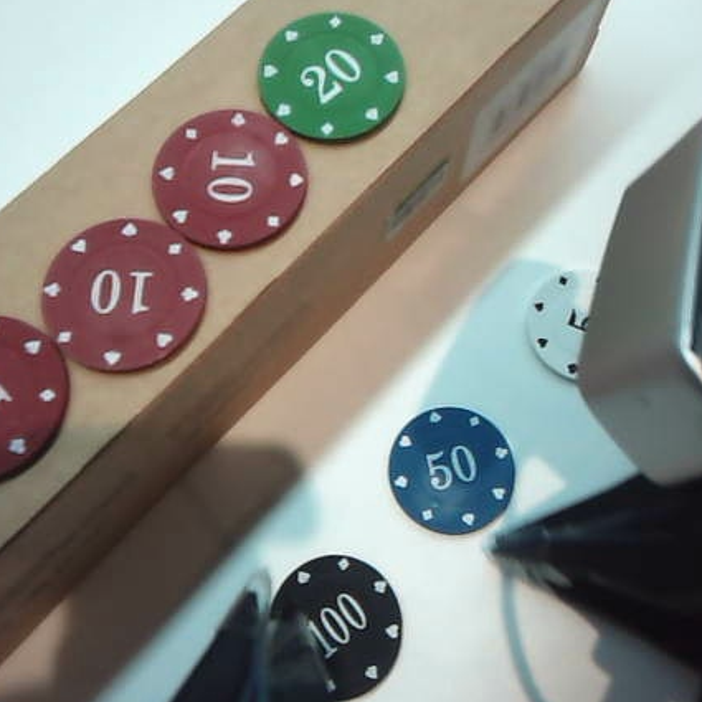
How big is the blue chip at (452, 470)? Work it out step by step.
True size ≈ 3.8 cm
Endpoints: (452, 408), (452, 534)
Size in the image = 534 − 408 = 126 px
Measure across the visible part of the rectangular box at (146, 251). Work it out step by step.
True size ≈ 8.6 cm
Endpoints: (57, 164), (276, 378)
Size in the image = √((276 − 57)² + (378 − 164)²) = 306 px
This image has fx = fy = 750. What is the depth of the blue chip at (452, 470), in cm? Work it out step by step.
Distance from the camera = focal length × true size / size in the image = 750 × 3.8 / 126 = 22.6 cm
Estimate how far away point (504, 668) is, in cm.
21.4
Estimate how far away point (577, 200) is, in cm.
26.0
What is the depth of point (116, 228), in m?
0.181
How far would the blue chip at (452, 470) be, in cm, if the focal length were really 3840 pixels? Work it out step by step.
Distance from the camera = focal length × true size / size in the image = 3840 × 3.8 / 126 = 115.8 cm
